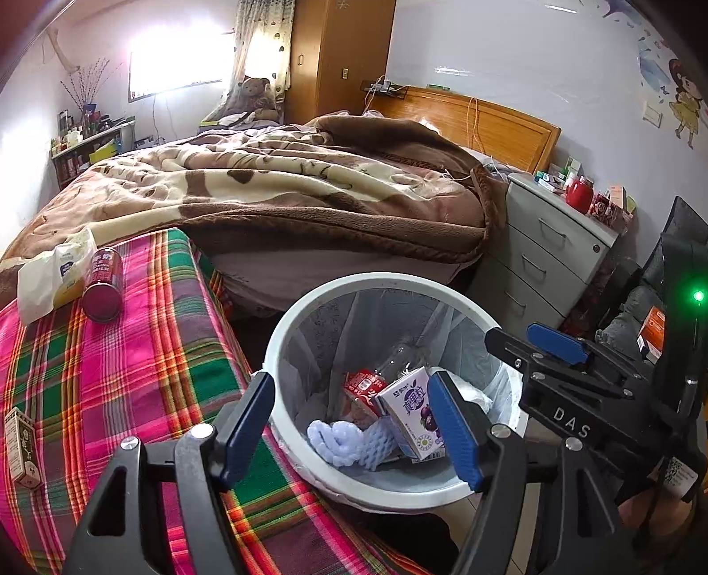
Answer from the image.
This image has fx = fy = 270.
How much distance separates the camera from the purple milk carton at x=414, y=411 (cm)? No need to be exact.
21 centimeters.

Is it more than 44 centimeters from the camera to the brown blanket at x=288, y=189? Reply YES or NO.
YES.

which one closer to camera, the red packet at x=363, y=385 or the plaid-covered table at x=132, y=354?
The plaid-covered table.

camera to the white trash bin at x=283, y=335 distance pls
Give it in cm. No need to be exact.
23 centimeters.

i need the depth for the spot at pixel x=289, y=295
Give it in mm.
517 millimeters.

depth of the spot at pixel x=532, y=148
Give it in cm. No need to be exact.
89 centimeters.

